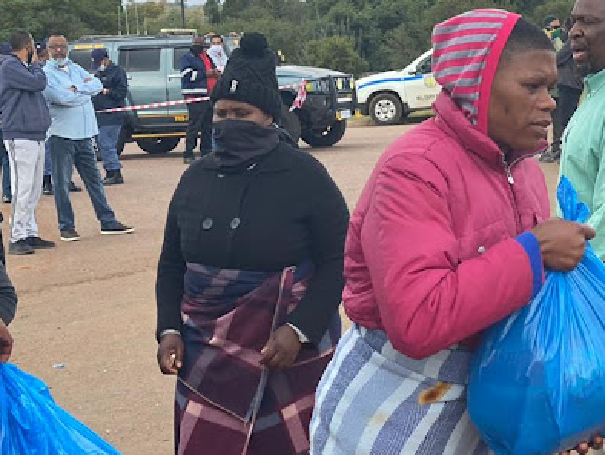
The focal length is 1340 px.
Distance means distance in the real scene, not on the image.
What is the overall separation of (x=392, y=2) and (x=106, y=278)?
49.0m

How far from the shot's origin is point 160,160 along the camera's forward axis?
22134mm

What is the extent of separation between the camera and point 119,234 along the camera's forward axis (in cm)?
1409

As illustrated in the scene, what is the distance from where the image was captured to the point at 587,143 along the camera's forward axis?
5.09 m

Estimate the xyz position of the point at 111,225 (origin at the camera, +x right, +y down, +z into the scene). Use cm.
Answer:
(-197, -2, 1407)

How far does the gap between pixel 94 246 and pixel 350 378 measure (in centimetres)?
1056

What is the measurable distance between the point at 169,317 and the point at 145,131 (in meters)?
17.8

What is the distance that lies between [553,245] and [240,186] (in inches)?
76.8

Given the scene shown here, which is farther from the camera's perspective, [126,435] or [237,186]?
[126,435]

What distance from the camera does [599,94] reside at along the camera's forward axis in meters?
5.11

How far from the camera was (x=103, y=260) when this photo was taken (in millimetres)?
12629

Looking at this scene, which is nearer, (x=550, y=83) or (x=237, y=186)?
(x=550, y=83)

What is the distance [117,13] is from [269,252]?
65199mm

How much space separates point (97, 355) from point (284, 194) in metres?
4.82

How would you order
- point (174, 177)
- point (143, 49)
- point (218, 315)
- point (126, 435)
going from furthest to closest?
point (143, 49) > point (174, 177) > point (126, 435) > point (218, 315)

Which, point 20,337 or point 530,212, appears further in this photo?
point 20,337

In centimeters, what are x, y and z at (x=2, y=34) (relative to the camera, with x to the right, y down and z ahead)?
(-1107, -709, 5096)

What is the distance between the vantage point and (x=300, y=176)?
469cm

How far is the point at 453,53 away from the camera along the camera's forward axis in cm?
302

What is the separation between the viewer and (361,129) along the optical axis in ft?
88.4

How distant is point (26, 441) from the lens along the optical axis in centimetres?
292

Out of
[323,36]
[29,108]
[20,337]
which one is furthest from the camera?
[323,36]

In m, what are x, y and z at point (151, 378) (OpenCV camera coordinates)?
(-0.95, 0.95, 8.51)
